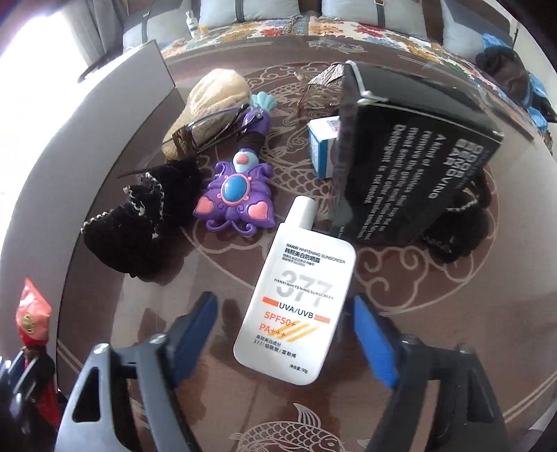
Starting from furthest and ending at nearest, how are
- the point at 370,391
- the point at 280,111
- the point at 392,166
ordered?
the point at 280,111 → the point at 370,391 → the point at 392,166

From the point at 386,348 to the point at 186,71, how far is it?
0.465 m

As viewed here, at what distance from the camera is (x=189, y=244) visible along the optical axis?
0.482 feet

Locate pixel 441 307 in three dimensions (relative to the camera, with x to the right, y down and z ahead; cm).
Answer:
(11.2, 4.8, 11.4)

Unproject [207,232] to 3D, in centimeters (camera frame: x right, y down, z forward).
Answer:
(-5.4, -0.5, 14.9)

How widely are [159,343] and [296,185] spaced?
0.134 meters

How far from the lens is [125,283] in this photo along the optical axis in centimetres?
14.0

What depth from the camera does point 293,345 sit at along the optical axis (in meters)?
0.099

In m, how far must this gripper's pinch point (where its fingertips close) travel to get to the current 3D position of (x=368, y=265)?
0.058

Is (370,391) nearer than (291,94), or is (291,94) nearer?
(370,391)

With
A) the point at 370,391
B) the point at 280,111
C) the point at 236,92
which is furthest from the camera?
the point at 280,111

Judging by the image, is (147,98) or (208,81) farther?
(147,98)

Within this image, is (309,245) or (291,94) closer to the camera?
(309,245)

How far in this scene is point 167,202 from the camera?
12.2cm

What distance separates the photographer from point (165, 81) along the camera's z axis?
21.9cm

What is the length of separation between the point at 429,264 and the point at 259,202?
0.126m

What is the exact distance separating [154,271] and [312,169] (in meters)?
0.145

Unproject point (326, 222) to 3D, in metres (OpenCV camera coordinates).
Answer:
(0.030, -0.011, 0.143)

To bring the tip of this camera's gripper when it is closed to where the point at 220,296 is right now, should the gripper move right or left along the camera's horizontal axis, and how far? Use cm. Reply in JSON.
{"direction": "left", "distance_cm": 4.1}

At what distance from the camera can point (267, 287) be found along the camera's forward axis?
0.107m

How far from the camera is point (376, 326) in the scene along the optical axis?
0.269 ft

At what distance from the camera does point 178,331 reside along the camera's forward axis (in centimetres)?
8.0

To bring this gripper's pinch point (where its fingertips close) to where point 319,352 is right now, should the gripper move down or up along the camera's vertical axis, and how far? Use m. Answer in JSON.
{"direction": "down", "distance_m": 0.021}

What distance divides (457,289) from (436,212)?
77 millimetres

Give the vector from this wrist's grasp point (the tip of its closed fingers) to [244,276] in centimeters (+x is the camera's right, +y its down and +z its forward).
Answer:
(-2.5, -1.2, 0.6)

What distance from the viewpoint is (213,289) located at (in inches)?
5.27
